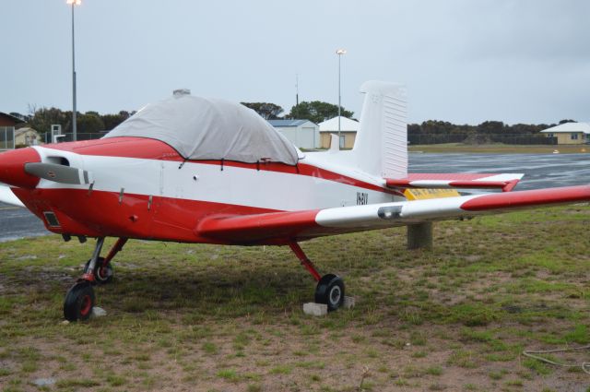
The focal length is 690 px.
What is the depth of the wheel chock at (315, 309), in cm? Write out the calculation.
Opposite edges: (302, 307), (327, 311)
Physical span ≈ 25.4 cm
Span in pixels = sqrt((327 - 302)^2 + (311 - 307)^2) = 25 px
Depth = focal length * physical span / span in pixels = 690 * 25.4 / 25 = 701.0 cm
